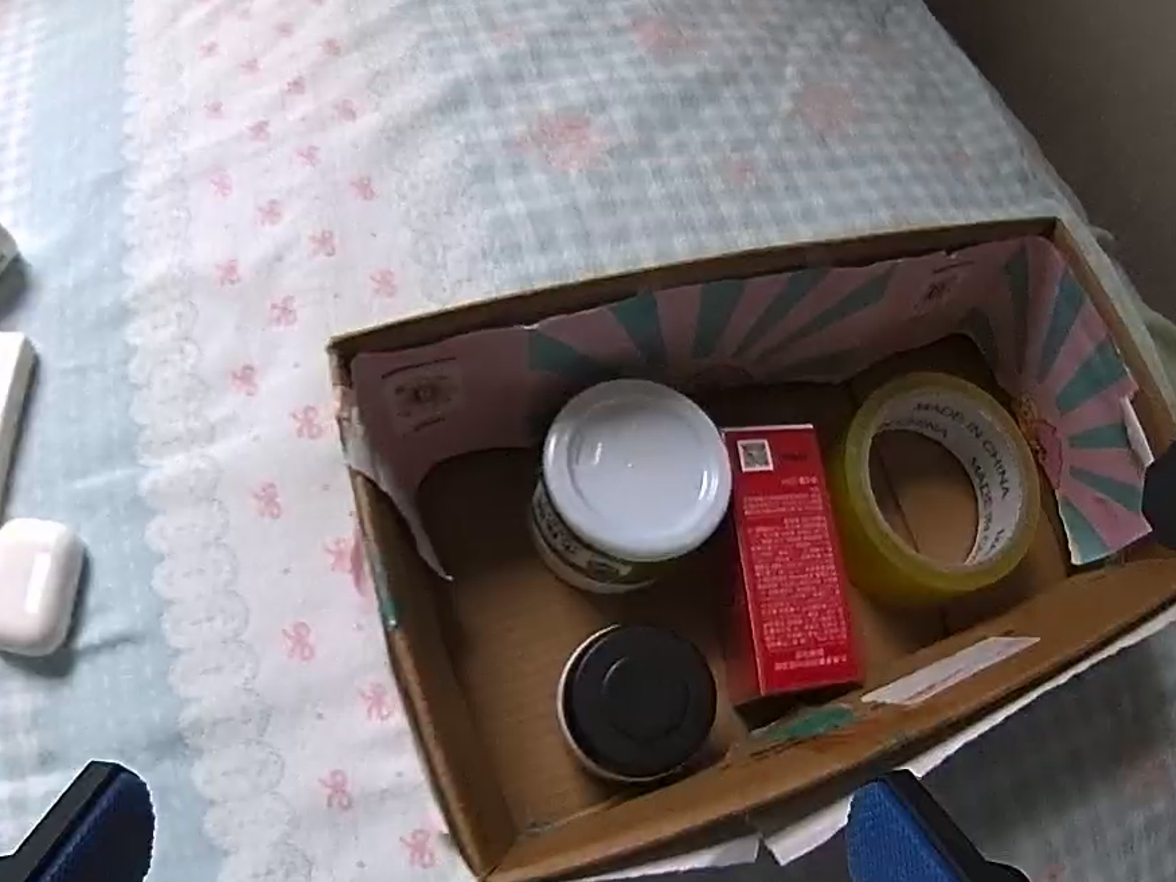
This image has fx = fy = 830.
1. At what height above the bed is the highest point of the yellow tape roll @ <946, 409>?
~3.8 centimeters.
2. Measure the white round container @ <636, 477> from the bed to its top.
~5.3 centimeters.
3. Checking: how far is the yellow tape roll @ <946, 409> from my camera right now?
~33.1 centimeters.
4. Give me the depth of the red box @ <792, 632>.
~29.0 centimeters.
